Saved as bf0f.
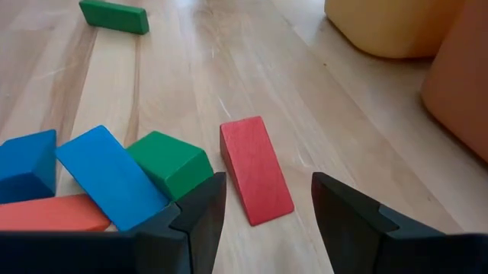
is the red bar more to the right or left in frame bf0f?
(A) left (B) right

A

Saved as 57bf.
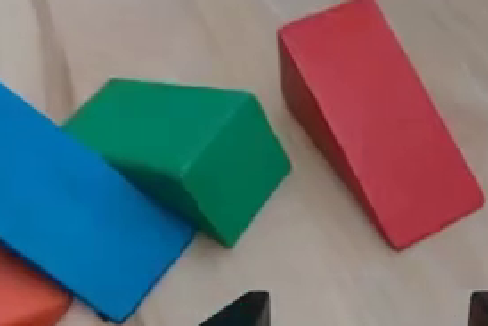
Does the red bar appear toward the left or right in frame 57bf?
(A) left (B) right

B

